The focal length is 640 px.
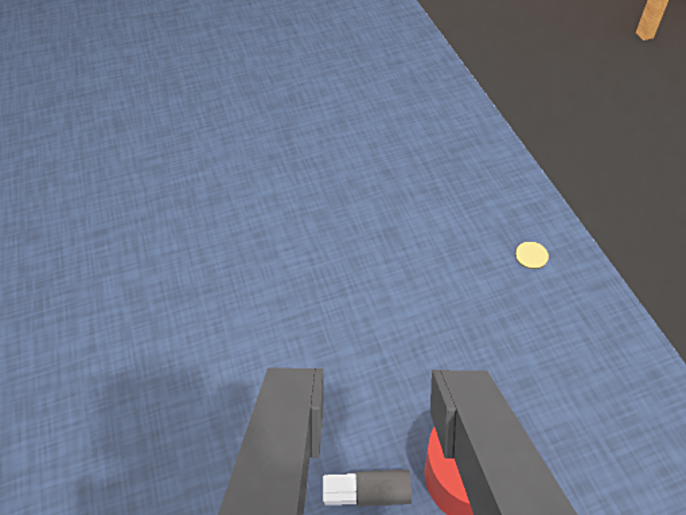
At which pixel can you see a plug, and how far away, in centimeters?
[369,488], 29.0 centimeters

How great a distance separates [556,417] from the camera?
1.048 ft

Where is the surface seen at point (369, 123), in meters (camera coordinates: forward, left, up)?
(0.452, -0.019, 0.096)

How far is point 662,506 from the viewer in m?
0.292

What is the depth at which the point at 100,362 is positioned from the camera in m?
0.350

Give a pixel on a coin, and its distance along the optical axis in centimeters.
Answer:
[531,254], 37.6 centimeters

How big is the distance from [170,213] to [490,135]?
0.223 meters

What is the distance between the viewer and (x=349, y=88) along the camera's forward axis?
0.476 metres

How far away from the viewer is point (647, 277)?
136.1 cm

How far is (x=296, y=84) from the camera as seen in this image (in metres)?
0.481

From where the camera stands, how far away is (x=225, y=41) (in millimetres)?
517

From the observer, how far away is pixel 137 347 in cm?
35.4

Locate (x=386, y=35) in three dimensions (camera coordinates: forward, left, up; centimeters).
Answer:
(51.2, -3.6, 18.1)
